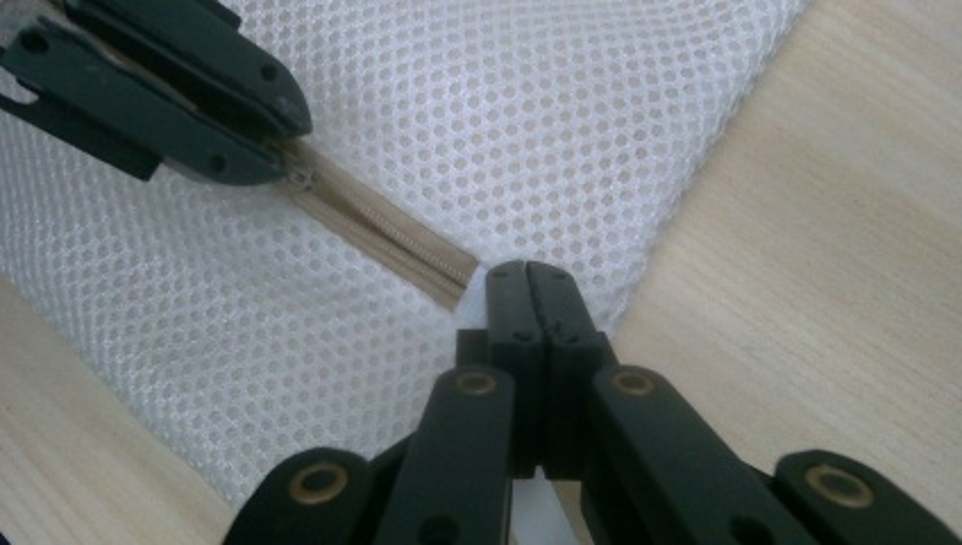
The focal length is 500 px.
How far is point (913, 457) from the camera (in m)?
0.102
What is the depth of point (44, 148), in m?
0.131
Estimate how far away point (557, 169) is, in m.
0.118
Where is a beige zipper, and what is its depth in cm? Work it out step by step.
Position in the image: (341, 203)
Endpoints: (358, 246), (388, 201)
Apparent span = √((388 − 358)² + (246 − 201)²) = 54 px
True span ≈ 1.3 cm
Distance from the camera = focal length × true span ÷ apparent span = 500 × 1.3 ÷ 54 = 12.0 cm
